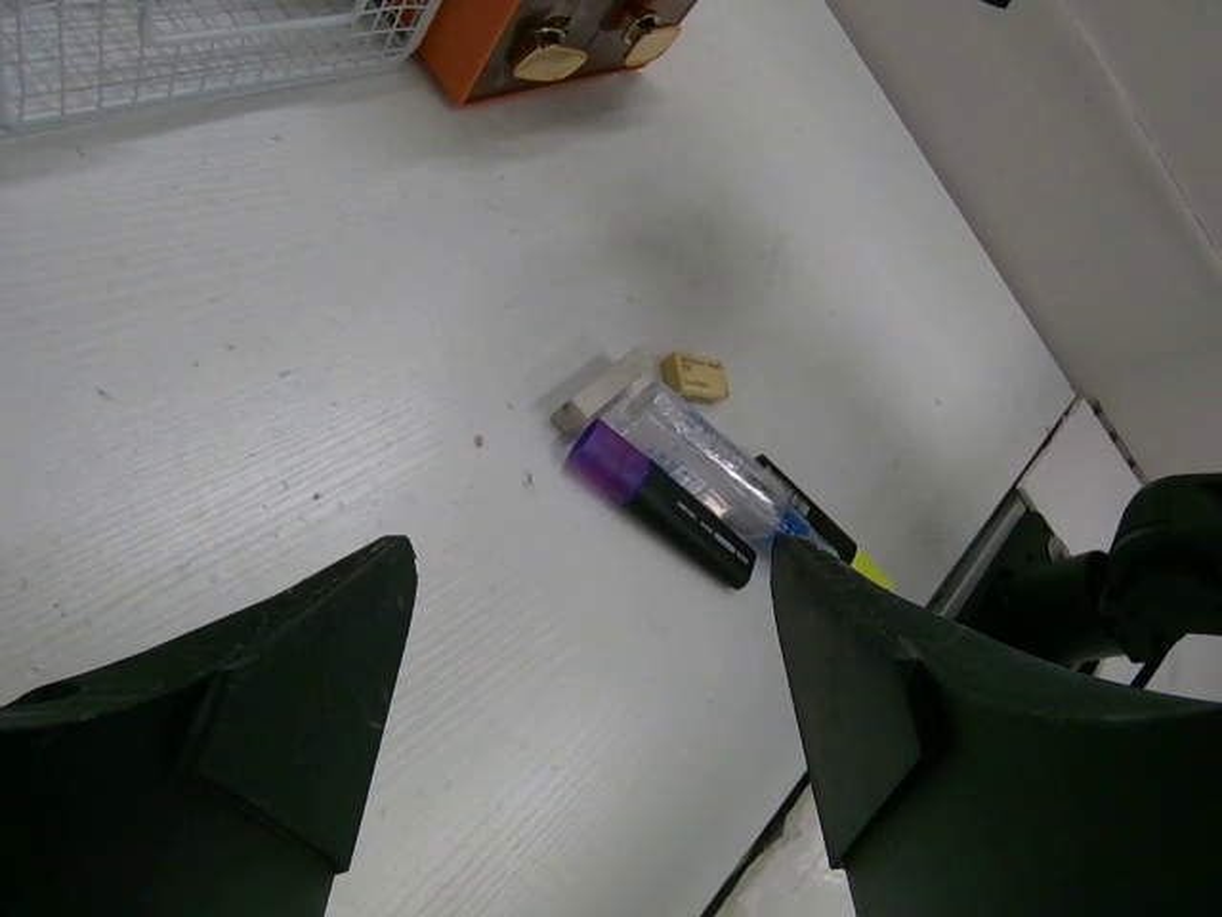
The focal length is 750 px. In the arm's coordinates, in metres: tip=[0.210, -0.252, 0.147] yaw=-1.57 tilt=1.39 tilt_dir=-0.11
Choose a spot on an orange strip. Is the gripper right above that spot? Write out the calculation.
Orange strip: at (474, 63)
Where the gripper would land: (378, 675)
Gap right in the image ≈ -0.007 m, after correcting for the viewing angle (in raw pixels, the point is right of the landing spot)
Gap up in the image ≈ 0.273 m
Image right, in the arm's axes = (cos(yaw), sin(yaw)) = (cos(-1.57), sin(-1.57)) = (0.001, -1.000)
Image up, in the arm's axes = (-sin(yaw), cos(yaw)) = (1.000, 0.001)
Move = gap right × image right + gap up × image up = -0.007 × (0.001, -1.000) + 0.273 × (1.000, 0.001) = (0.273, 0.007) m
New position = tip + move = (0.210, -0.252) + (0.273, 0.007) = (0.483, -0.245) m
Distance to move = √(0.273² + 0.007²) = 0.273 m
Lined up (within 0.02 m)? 0.273 ≥ 0.02, so no
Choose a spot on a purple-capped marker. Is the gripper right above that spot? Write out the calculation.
Purple-capped marker: at (669, 512)
Where the gripper would land: (378, 675)
Gap right in the image ≈ 0.115 m
Gap up in the image ≈ 0.082 m
Image right, in the arm's axes = (cos(yaw), sin(yaw)) = (cos(-1.57), sin(-1.57)) = (0.001, -1.000)
Image up, in the arm's axes = (-sin(yaw), cos(yaw)) = (1.000, 0.001)
Move = gap right × image right + gap up × image up = 0.115 × (0.001, -1.000) + 0.082 × (1.000, 0.001) = (0.082, -0.115) m
New position = tip + move = (0.210, -0.252) + (0.082, -0.115) = (0.292, -0.367) m
Distance to move = √(0.082² + (-0.115)²) = 0.141 m
Lined up (within 0.02 m)? 0.141 ≥ 0.02, so no
